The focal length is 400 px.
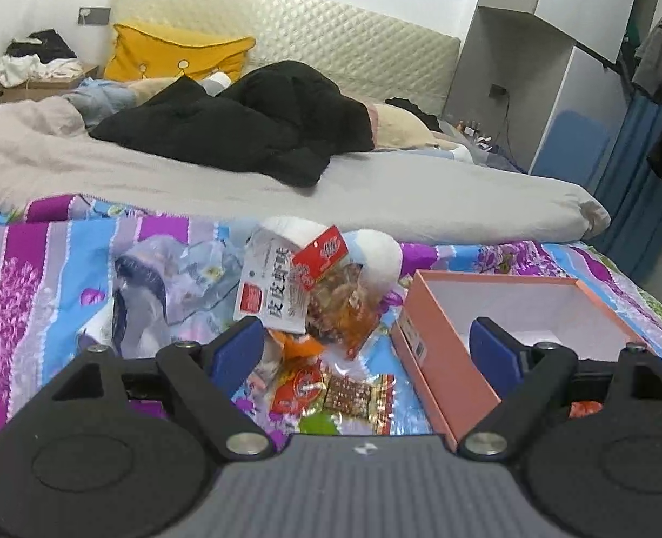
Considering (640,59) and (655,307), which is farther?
(640,59)

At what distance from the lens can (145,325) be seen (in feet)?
1.133

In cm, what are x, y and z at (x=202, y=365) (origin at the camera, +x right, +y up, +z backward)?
(-3.4, -2.6, -10.2)

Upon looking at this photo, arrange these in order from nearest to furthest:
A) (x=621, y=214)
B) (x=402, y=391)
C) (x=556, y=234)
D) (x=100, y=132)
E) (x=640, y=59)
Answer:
(x=402, y=391) < (x=100, y=132) < (x=556, y=234) < (x=640, y=59) < (x=621, y=214)

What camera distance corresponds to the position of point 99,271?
510 mm

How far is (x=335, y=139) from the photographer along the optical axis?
3.259ft

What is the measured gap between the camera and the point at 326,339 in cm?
54.4

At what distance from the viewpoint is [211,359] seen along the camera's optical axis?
0.105 metres

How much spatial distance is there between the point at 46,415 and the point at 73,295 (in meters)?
0.502

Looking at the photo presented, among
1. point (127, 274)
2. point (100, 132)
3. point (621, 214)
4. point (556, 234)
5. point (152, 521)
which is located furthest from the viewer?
point (621, 214)

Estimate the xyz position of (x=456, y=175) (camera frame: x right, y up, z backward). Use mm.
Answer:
(346, 256, -1066)

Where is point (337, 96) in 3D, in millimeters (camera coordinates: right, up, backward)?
(11, 437, -974)

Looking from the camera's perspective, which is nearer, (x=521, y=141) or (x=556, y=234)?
(x=556, y=234)

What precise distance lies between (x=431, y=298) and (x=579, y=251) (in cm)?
78.1

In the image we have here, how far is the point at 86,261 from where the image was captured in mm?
510

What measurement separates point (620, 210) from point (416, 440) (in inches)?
111.68

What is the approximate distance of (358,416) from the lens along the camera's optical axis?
0.447m

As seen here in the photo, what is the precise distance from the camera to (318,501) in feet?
0.169

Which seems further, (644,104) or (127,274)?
(644,104)

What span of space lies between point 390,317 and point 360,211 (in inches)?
10.06

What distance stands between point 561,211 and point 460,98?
4.379 feet

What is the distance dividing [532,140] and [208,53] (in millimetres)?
1724

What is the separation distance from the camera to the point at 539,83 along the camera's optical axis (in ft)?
6.131
